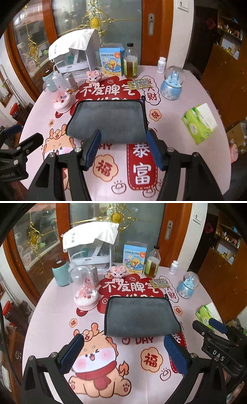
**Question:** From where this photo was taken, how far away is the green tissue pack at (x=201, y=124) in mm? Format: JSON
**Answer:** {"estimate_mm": 248}

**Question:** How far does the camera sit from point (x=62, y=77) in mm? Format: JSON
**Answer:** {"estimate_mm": 390}

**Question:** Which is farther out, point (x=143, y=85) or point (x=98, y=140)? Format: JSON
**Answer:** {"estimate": "point (x=143, y=85)"}

